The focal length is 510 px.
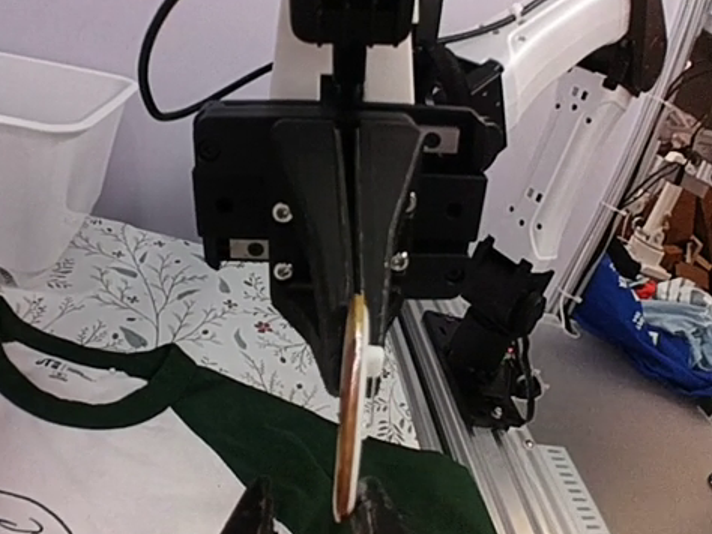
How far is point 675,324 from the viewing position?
2.399ft

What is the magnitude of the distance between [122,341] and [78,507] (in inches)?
7.03

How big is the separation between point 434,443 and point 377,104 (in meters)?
0.35

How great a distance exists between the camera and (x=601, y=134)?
42.7cm

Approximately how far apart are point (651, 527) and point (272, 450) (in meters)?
0.38

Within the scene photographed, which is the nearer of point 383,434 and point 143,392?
point 143,392

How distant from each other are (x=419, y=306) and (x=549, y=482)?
297 mm

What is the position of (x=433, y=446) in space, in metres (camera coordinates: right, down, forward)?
(0.070, 0.160, 0.435)

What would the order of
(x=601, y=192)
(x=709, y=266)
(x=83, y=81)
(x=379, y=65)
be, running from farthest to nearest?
(x=709, y=266), (x=601, y=192), (x=83, y=81), (x=379, y=65)

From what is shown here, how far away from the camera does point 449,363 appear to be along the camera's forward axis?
21.74 inches

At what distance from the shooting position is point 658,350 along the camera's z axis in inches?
27.96

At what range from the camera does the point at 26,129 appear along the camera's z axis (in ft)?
1.05

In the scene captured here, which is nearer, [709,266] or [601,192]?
[601,192]

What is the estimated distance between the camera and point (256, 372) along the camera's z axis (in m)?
0.44

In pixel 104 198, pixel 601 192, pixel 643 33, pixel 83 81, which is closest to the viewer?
pixel 643 33

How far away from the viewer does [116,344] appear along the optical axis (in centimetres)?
40.4

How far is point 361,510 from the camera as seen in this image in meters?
0.08

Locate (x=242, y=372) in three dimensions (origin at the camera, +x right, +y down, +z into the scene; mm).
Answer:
(-99, 94, 436)

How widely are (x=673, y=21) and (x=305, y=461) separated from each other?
2.544 feet

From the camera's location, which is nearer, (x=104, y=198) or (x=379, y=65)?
(x=379, y=65)

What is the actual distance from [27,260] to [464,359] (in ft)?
1.47

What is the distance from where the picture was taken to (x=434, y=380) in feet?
1.73

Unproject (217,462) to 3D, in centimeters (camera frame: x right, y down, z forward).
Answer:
(-9.5, 13.8, 33.2)
